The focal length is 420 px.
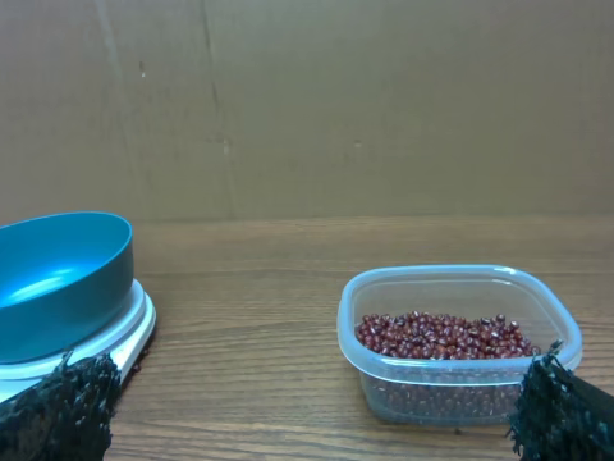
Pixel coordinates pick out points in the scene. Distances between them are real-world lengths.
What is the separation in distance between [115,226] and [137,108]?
0.835 ft

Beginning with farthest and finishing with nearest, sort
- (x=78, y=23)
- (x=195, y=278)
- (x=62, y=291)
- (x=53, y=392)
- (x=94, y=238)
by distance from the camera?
1. (x=78, y=23)
2. (x=195, y=278)
3. (x=94, y=238)
4. (x=62, y=291)
5. (x=53, y=392)

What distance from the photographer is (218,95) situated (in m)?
0.573

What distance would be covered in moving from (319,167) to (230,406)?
0.369 meters

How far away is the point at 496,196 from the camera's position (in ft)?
1.958

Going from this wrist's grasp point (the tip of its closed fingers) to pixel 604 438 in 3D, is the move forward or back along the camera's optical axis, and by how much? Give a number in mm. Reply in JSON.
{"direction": "back", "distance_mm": 27}

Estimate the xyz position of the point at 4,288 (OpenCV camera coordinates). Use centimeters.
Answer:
(-28.6, 5.5, 40.1)

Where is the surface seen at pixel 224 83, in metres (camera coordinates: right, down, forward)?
(-0.111, -0.199, 0.565)

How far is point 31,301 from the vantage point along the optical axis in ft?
0.954

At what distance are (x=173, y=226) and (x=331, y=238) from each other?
9.90 inches

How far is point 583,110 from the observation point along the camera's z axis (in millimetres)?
534

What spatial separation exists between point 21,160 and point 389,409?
65.3 cm

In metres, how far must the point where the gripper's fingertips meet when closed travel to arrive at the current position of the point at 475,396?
0.204

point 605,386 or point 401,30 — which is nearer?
point 605,386

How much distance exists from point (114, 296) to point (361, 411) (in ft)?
0.722

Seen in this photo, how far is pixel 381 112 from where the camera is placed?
0.561m

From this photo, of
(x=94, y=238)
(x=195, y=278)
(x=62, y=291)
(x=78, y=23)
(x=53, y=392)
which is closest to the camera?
(x=53, y=392)

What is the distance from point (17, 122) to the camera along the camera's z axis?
2.031 ft

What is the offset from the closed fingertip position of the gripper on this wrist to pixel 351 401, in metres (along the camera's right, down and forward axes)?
(0.031, 0.097, 0.223)

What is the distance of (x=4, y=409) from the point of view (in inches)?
2.69

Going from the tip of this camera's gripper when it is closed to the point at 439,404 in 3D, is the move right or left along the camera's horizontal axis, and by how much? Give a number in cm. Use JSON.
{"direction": "right", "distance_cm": 8.3}

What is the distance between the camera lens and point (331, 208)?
0.629m

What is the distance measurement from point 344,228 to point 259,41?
274 millimetres

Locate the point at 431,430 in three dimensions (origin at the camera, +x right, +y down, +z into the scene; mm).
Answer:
(88, 141, 289)

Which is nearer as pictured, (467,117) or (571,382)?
(571,382)

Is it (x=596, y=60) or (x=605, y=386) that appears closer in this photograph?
(x=605, y=386)

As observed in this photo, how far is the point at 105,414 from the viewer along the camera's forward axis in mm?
91
